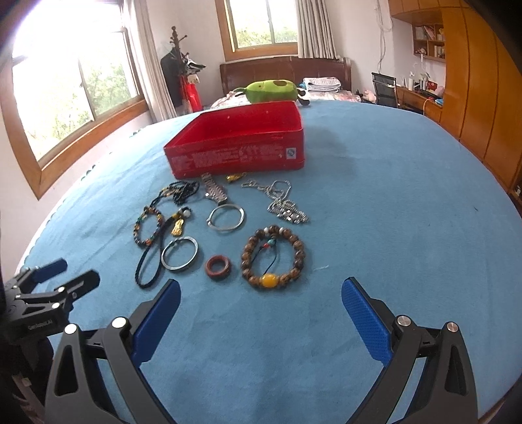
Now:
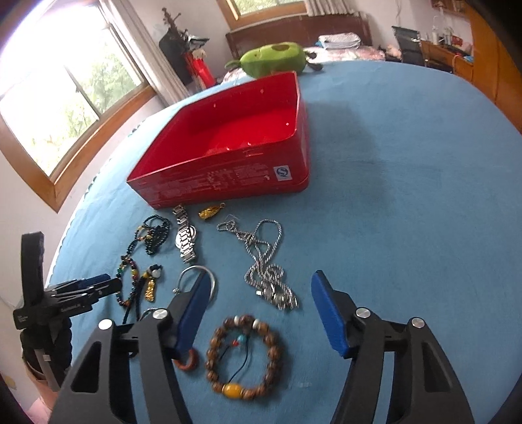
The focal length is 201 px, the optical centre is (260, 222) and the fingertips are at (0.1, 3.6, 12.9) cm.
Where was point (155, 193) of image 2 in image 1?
[187, 162]
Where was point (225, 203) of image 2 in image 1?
[245, 173]
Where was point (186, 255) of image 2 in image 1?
[219, 197]
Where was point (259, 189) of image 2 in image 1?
[270, 166]
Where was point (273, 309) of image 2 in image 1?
[291, 224]
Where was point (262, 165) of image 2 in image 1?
[279, 146]
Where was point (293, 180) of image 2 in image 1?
[296, 159]
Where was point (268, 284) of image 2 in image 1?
[286, 209]
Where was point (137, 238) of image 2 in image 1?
[161, 195]
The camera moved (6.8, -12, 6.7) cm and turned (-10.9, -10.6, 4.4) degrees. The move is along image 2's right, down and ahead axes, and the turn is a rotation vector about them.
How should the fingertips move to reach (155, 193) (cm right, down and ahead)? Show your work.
In image 1: (187, 162)
Lens distortion: significant, but it mostly cancels in the depth
Corrected for the turn = (187, 162) rotated by (10.9, 10.6, -4.4) degrees = (217, 126)
Shift in y = 126 − 193 = -67 px
Pixels from centre = 126 − 222 = -96 px
Depth = (focal length × move down − pixels from centre × move ahead) / shift = (201 × (-12) − (-96) × 6.7) / (-67) = (-2412 − (-643.2)) / (-67) = -1768.8 / (-67) = 26.4 cm
Right of the camera ≈ -15.4 cm
Down from the camera ≈ -4.2 cm
Offset = (right, down, depth) − fingertips = (-15.4, -4.2, 26.4) − (0.1, 3.6, 12.9) = (-15.5, -7.8, 13.5) cm
Is that point where the fingertips would close? no
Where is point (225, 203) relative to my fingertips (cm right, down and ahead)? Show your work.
In image 1: (245, 173)
Lens distortion: small
Corrected for the turn = (245, 173) rotated by (10.9, 10.6, -4.4) degrees = (277, 130)
Shift in y = 130 − 203 = -73 px
Pixels from centre = 130 − 222 = -92 px
Depth = (focal length × move down − pixels from centre × move ahead) / shift = (201 × (-12) − (-92) × 6.7) / (-73) = (-2412 − (-616.4)) / (-73) = -1795.6 / (-73) = 24.6 cm
Right of the camera = (x − centre x) × depth / focal length = (225 − 260) × 24.6 / 201 = -4.3 cm
Down from the camera = (y − centre y) × depth / focal length = (203 − 222) × 24.6 / 201 = -2.3 cm
Offset = (right, down, depth) − fingertips = (-4.3, -2.3, 24.6) − (0.1, 3.6, 12.9) = (-4.4, -5.9, 11.7) cm
Is that point where the fingertips would close? no
